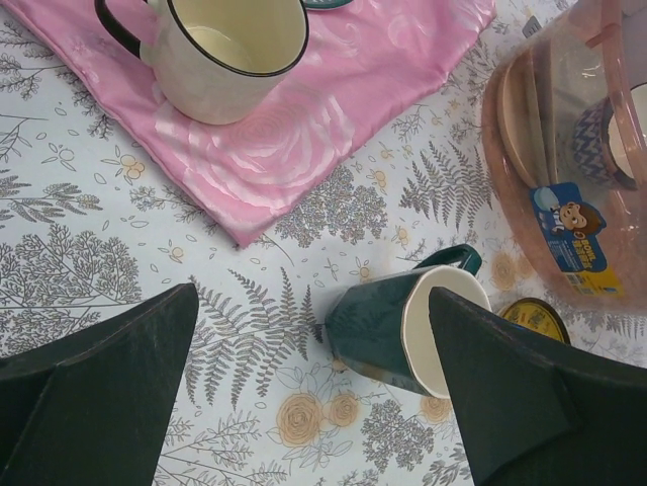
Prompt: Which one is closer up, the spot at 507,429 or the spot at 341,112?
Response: spot at 507,429

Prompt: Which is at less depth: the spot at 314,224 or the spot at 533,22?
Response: spot at 314,224

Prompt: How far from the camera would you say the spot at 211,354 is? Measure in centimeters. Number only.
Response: 28.4

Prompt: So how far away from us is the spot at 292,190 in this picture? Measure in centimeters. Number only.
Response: 31.5

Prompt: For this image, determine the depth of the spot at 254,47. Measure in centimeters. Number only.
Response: 29.5

